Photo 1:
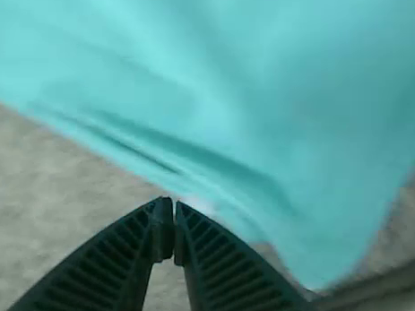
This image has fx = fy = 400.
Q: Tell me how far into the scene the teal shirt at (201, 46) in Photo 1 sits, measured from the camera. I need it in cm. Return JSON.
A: {"estimate_cm": 17.9}
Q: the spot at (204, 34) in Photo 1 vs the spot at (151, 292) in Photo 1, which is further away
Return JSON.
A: {"estimate": "spot at (151, 292) in Photo 1"}
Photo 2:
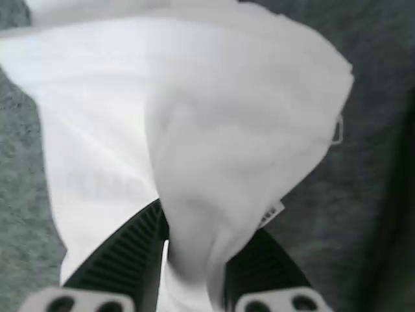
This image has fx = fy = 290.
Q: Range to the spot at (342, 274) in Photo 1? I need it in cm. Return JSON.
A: {"estimate_cm": 23.3}
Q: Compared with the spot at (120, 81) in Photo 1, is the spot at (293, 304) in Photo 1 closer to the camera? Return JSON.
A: {"estimate": true}
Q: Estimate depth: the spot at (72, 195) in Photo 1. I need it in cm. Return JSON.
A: {"estimate_cm": 21.1}
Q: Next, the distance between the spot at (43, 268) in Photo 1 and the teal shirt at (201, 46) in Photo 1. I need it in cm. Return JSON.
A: {"estimate_cm": 15.4}
